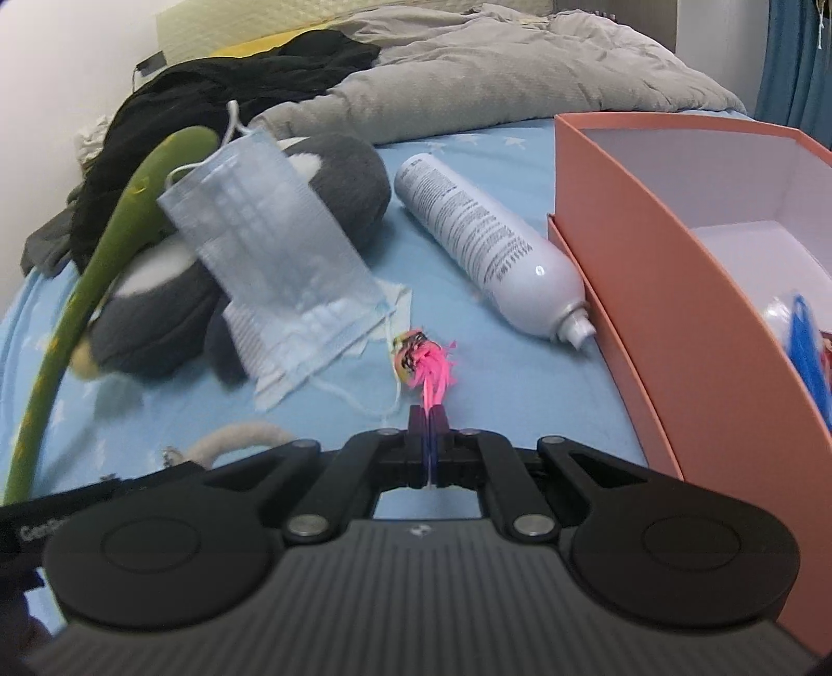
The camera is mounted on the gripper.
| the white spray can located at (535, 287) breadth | 5 cm. |
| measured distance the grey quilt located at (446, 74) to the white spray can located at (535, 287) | 37 cm. |
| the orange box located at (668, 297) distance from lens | 15 cm. |
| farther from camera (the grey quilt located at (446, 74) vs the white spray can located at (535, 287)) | The grey quilt. |
